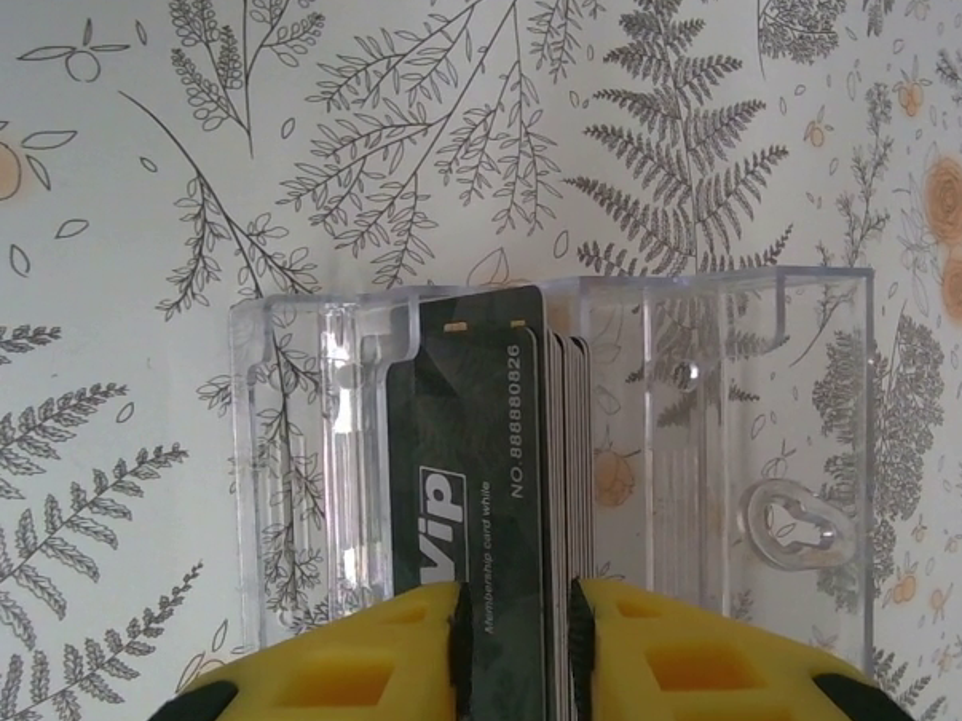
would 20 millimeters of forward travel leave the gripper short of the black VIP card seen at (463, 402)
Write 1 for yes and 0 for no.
1
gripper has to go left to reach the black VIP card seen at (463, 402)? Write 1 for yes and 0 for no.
1
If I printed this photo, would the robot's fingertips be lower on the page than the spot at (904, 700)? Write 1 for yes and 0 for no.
0
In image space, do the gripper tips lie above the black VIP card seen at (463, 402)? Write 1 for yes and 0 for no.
0
